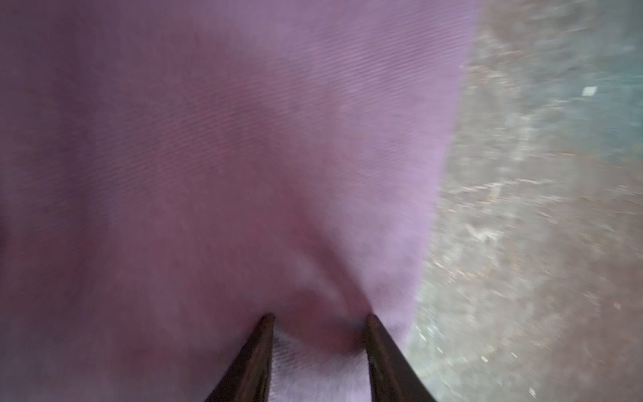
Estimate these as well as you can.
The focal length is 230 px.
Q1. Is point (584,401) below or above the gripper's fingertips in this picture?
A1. Below.

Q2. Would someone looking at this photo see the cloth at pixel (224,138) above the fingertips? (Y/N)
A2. Y.

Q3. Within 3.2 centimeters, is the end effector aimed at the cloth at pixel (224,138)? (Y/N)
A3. N.

